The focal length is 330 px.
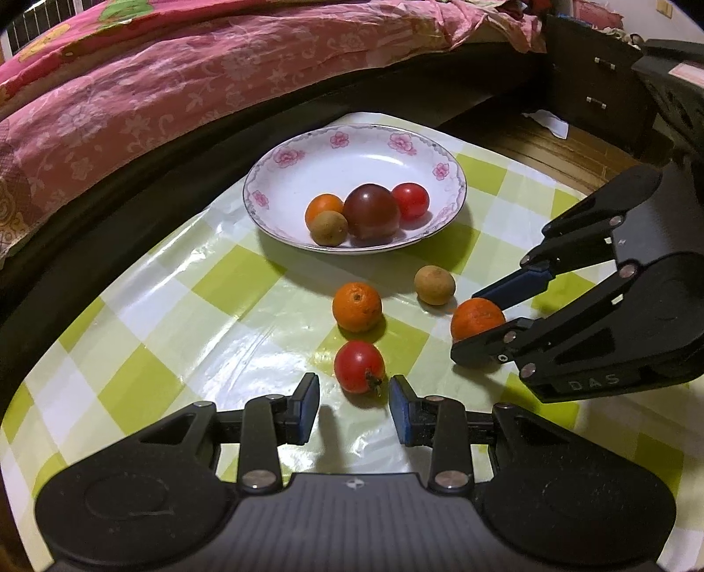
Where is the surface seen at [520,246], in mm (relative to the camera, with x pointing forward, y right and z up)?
(241, 136, 48)

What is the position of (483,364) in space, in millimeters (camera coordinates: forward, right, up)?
(187, 79, -36)

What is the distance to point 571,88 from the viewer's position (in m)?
0.91

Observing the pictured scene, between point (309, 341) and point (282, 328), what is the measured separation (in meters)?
0.02

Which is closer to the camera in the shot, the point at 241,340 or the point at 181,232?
the point at 241,340

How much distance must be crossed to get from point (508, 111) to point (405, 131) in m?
1.14

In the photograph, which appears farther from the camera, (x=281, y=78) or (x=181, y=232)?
(x=281, y=78)

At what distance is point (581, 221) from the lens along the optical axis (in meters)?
0.14

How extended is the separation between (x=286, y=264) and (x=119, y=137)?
18.5 cm

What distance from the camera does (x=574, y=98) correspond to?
0.93 m

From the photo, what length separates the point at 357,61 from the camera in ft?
1.10

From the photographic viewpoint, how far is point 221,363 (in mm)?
192

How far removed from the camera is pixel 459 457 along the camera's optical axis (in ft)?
0.22

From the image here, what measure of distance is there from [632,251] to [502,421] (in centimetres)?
9.2

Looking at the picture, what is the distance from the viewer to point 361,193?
8.47 inches

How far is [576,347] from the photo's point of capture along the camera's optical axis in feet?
0.32
